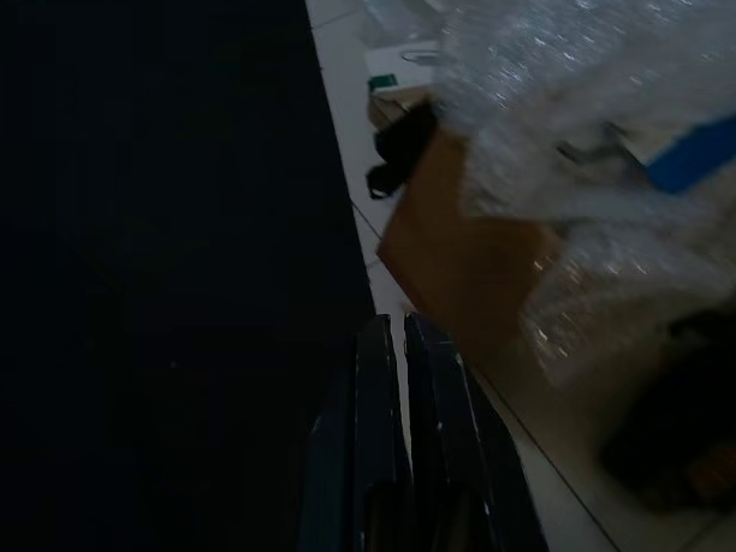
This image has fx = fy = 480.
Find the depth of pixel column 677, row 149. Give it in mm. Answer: 346
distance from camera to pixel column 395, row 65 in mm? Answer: 893
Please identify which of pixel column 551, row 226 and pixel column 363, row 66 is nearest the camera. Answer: pixel column 551, row 226
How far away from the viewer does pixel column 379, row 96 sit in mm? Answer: 801
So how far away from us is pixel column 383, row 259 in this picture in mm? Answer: 678
